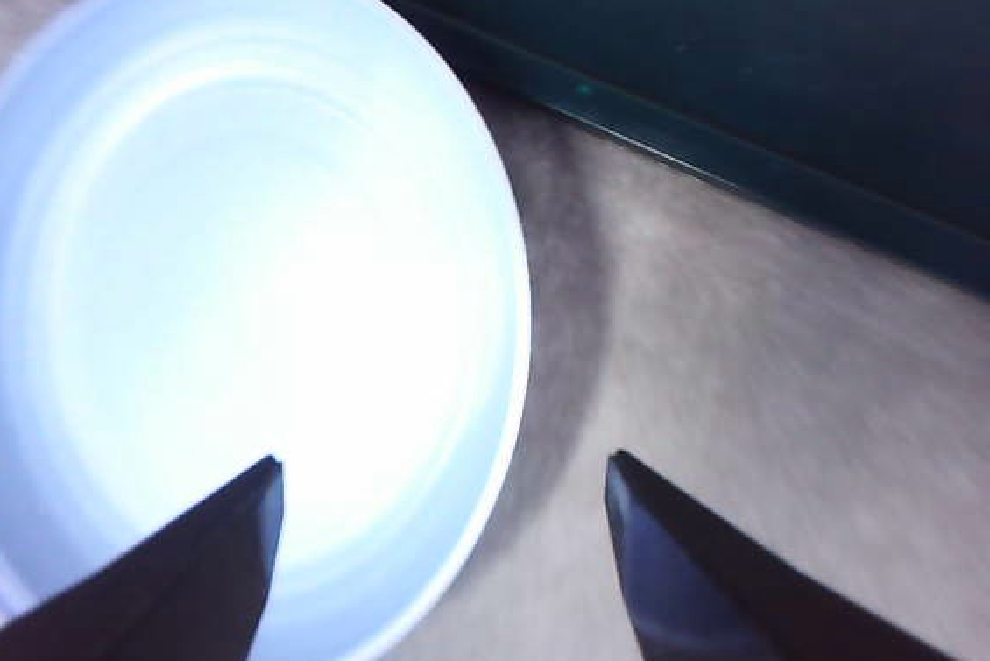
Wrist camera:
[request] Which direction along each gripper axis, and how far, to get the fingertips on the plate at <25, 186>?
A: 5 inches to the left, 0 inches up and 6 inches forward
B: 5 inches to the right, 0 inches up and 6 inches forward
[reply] A
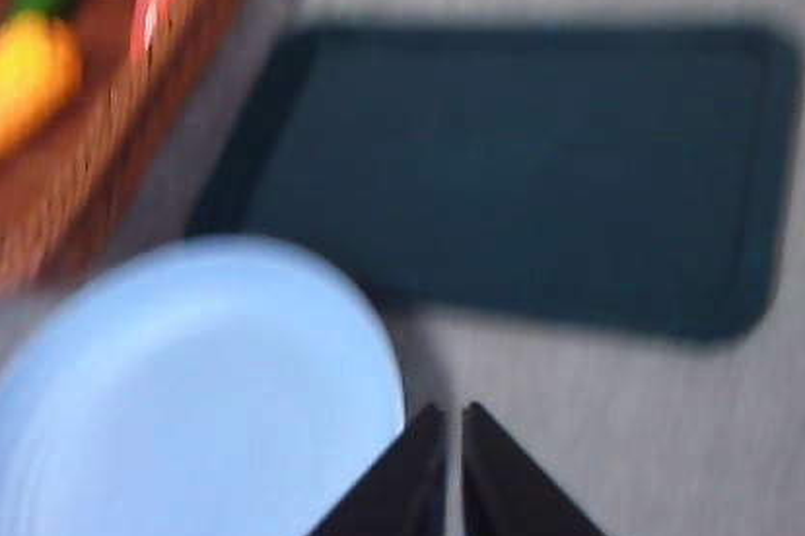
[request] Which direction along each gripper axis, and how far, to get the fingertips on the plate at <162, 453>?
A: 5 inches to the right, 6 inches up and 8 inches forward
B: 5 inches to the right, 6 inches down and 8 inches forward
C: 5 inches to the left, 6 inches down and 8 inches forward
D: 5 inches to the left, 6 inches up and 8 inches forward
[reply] C
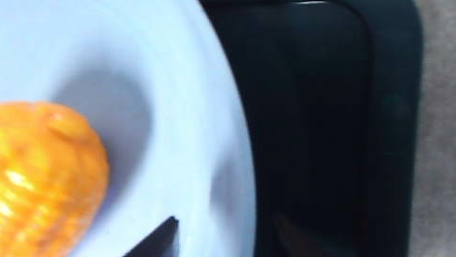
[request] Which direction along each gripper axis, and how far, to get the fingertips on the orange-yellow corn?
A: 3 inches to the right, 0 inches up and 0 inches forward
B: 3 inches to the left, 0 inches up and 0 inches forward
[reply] B
